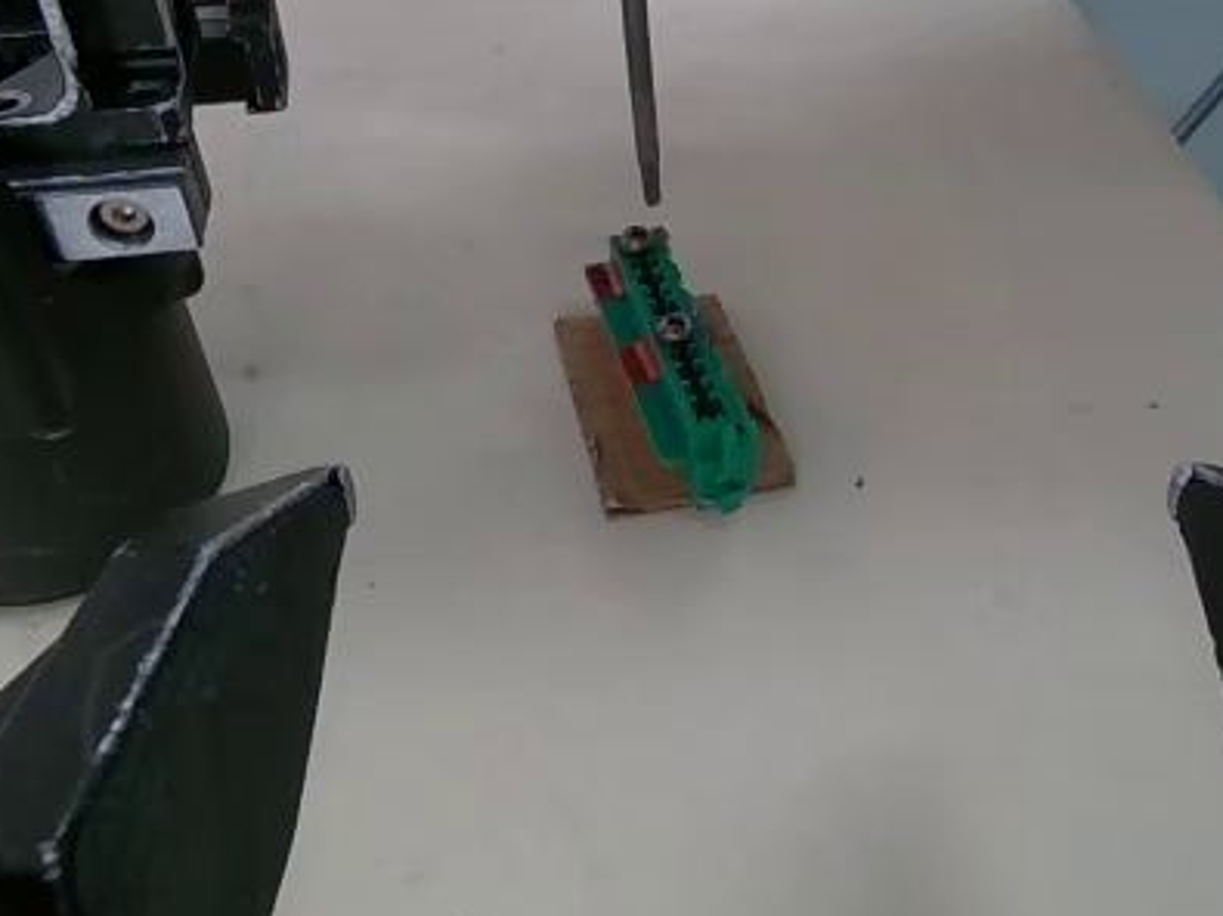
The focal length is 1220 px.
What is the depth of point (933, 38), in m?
0.257
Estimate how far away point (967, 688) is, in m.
0.152
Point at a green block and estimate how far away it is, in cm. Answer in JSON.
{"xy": [704, 431], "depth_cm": 16.3}
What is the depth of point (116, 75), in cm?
12.2
